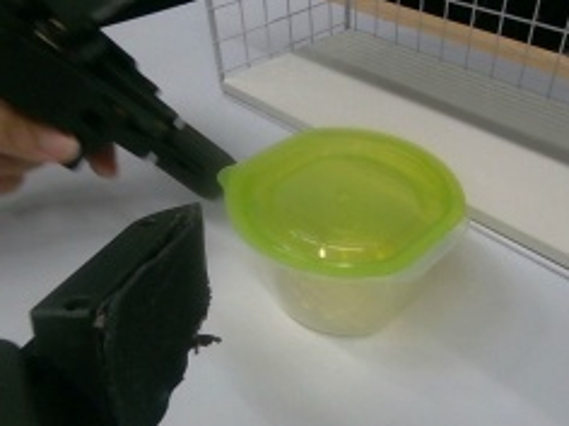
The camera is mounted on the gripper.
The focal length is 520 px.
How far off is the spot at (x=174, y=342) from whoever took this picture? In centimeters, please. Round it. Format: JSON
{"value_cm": 9}
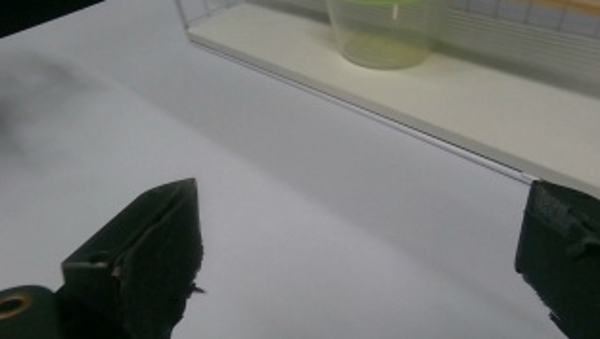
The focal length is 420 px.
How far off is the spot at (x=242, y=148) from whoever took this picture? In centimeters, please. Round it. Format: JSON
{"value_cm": 29}
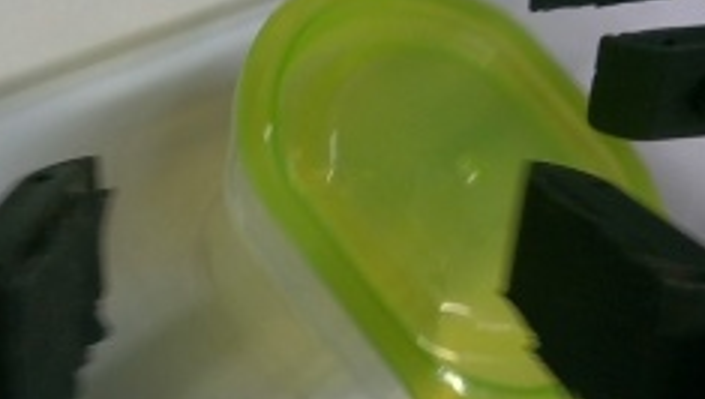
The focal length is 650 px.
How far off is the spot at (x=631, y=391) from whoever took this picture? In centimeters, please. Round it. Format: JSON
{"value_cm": 8}
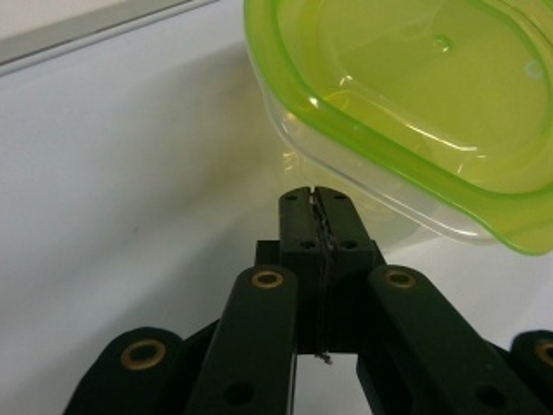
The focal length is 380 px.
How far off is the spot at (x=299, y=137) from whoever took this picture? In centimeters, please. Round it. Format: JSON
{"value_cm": 13}
